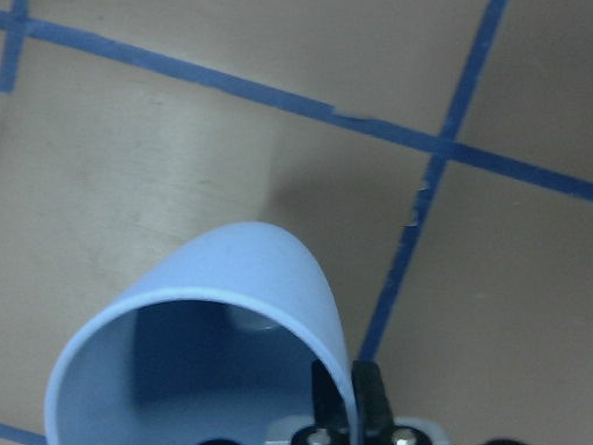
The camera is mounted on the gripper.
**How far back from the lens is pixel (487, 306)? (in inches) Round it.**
The depth is 13 in.

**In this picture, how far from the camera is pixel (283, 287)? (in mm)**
About 141 mm.

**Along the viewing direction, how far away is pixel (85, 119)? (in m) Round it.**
Close to 0.29 m.

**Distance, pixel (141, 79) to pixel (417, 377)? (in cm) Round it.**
24 cm or so.

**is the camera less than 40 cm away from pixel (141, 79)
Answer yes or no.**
Yes

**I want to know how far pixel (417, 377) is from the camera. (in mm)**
Roughly 330 mm.

